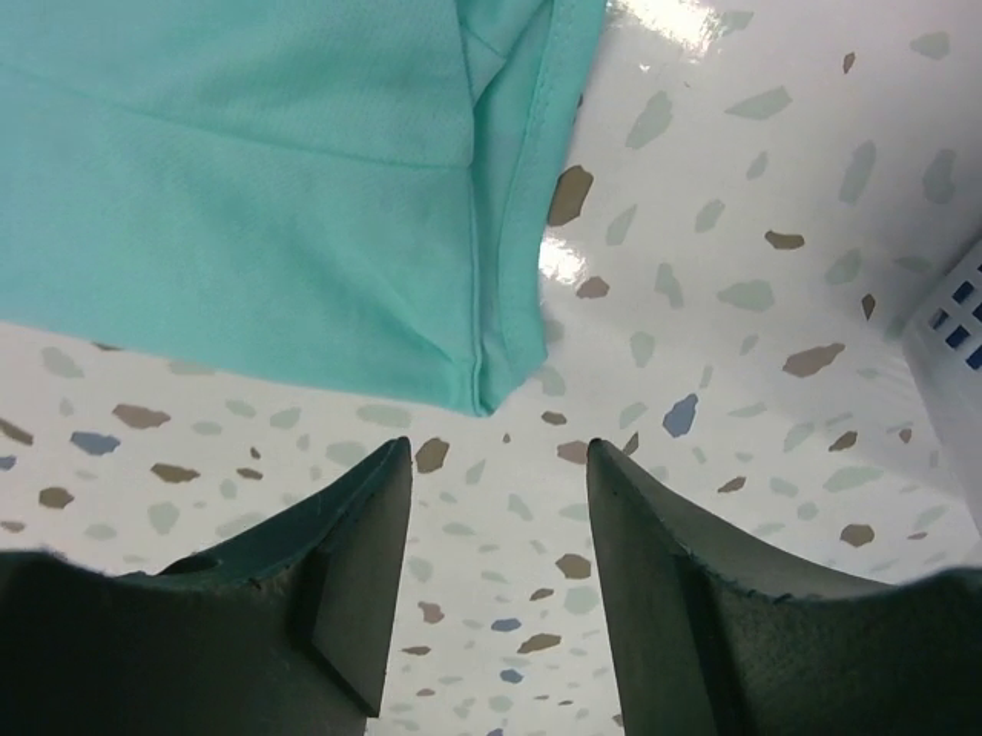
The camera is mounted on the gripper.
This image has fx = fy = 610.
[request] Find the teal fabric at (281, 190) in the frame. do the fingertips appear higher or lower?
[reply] Lower.
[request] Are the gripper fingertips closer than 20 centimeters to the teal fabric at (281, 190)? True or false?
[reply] True.
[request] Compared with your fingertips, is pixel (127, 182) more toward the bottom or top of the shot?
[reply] Top.
